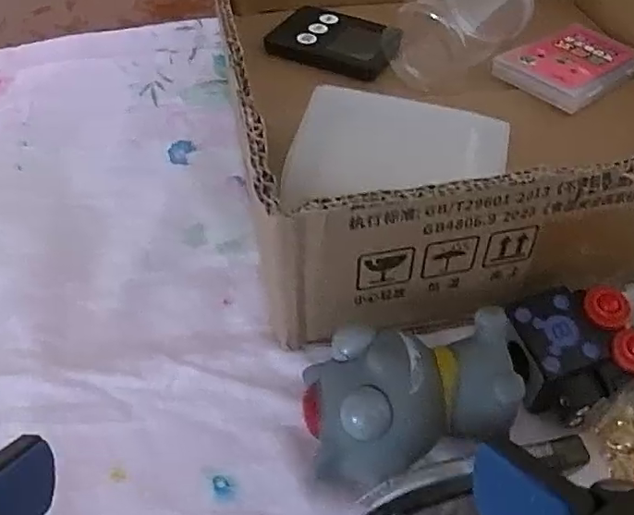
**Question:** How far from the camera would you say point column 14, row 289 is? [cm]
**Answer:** 27.6

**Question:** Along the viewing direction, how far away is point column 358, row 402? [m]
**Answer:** 0.211

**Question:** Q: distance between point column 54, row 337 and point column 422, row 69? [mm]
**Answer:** 219

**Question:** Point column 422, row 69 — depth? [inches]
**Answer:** 13.4

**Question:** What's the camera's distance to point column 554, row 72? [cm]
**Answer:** 34.2

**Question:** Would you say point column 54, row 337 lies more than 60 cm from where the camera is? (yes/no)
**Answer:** no

